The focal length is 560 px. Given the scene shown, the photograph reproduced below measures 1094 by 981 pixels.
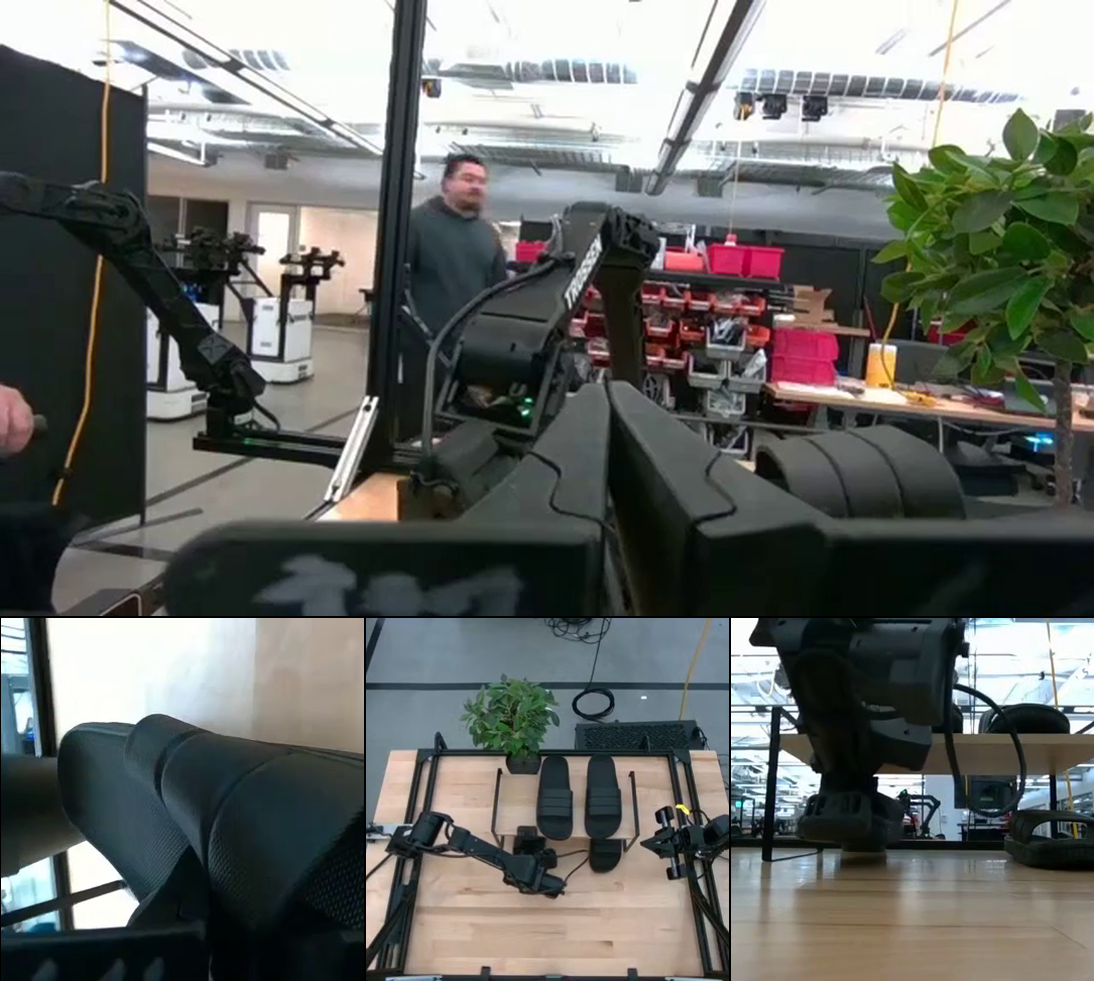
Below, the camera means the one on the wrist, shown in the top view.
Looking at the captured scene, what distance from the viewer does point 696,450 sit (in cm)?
7.4

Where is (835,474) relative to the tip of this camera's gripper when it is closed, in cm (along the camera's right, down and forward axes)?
(13.0, 6.2, 16.1)

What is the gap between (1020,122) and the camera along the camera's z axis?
1.153 feet

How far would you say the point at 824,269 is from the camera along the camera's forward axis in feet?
12.583

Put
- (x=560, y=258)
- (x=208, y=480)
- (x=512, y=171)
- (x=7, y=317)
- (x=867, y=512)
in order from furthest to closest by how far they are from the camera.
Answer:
1. (x=512, y=171)
2. (x=208, y=480)
3. (x=7, y=317)
4. (x=560, y=258)
5. (x=867, y=512)

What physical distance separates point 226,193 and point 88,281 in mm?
2944

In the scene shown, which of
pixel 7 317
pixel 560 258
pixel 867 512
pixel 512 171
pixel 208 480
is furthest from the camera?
pixel 512 171

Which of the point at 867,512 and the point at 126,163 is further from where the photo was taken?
the point at 126,163

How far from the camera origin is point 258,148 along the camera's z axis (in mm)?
4469

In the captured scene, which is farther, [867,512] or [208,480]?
[208,480]

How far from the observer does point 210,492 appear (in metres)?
2.412

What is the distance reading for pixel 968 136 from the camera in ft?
11.469

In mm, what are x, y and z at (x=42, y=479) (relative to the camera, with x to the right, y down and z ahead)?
(-1631, 539, 1759)

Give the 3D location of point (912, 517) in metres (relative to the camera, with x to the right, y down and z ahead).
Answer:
(0.167, 0.096, 0.253)

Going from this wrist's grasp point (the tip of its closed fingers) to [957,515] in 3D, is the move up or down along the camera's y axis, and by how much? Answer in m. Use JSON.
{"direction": "down", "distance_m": 0.074}

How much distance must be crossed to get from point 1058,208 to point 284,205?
15.939 feet

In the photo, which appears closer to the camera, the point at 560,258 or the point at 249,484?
the point at 560,258

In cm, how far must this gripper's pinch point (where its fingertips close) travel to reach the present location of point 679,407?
218.9

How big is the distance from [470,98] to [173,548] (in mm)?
3420

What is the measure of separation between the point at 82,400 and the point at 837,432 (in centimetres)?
235.8

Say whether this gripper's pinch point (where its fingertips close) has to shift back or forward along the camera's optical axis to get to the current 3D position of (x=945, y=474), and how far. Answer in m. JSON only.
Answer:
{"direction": "forward", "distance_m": 0.151}

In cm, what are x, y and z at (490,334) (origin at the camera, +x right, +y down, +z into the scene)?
(-4.1, 1.7, 37.9)

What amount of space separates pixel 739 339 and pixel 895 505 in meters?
1.931

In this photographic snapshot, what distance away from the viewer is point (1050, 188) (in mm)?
329

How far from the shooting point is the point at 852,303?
381.3cm

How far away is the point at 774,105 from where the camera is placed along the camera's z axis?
3735mm

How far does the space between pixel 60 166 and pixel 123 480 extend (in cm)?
110.1
